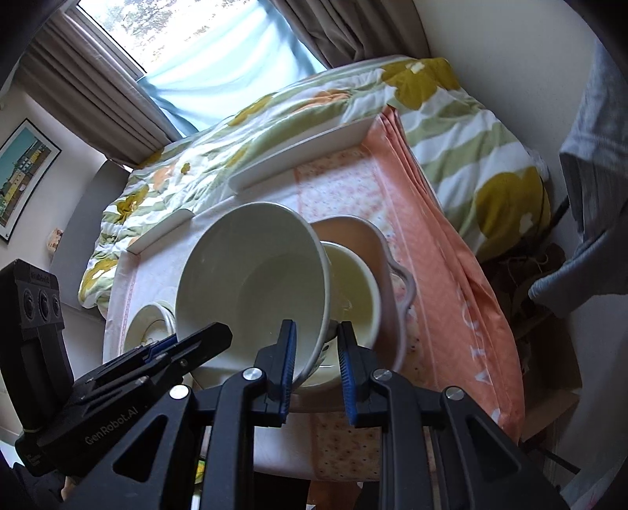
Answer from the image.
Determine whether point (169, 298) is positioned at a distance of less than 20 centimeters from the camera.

No

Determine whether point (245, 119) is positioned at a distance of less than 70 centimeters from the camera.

No

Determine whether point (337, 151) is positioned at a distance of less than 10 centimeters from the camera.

No

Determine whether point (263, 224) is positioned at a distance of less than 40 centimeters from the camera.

Yes

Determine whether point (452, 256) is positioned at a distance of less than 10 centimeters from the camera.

No

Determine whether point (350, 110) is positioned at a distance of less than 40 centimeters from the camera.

No

